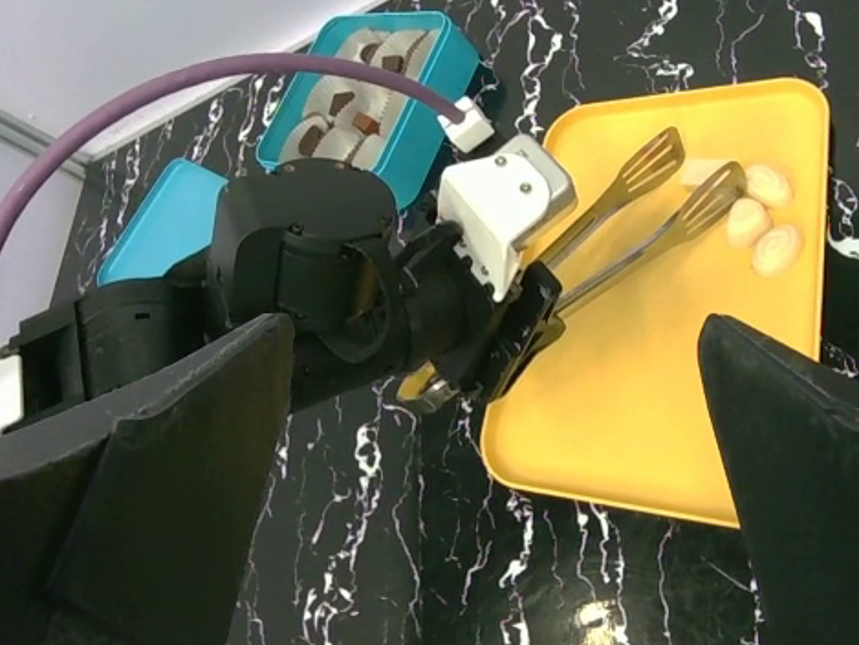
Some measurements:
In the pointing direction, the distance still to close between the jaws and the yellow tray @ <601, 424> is 134 millimeters.
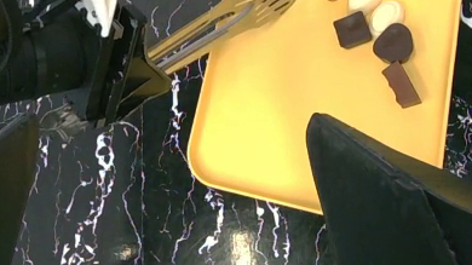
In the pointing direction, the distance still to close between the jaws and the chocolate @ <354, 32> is 209 millimeters.
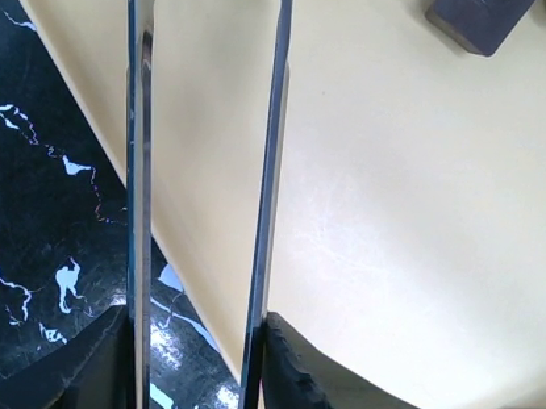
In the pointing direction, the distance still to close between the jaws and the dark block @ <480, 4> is 92 millimeters.
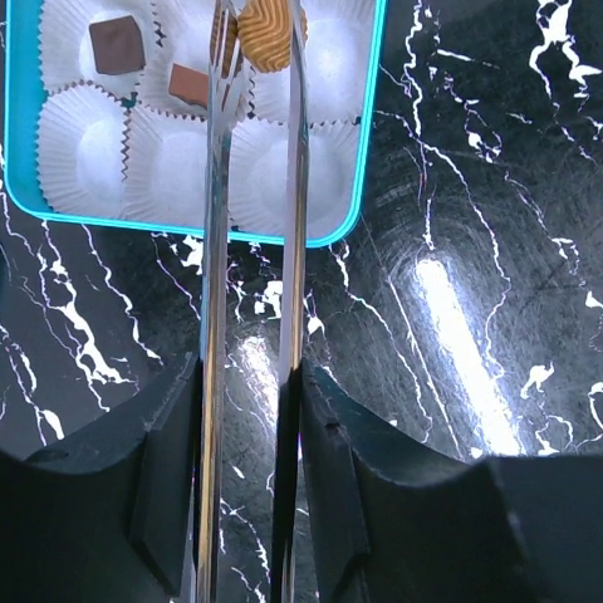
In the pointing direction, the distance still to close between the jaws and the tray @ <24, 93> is 175 millimeters.
